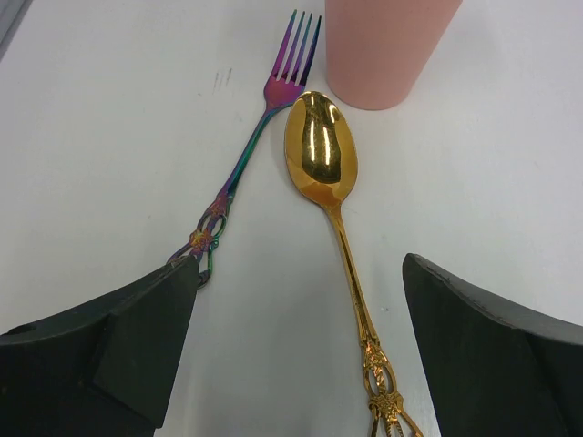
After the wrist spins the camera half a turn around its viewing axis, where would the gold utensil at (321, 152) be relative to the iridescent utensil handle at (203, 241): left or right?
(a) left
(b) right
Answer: a
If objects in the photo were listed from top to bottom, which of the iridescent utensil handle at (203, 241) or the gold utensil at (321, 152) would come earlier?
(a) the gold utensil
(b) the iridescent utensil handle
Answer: a
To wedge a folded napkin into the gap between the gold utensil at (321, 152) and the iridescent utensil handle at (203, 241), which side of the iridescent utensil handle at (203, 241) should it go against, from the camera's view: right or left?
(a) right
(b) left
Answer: a
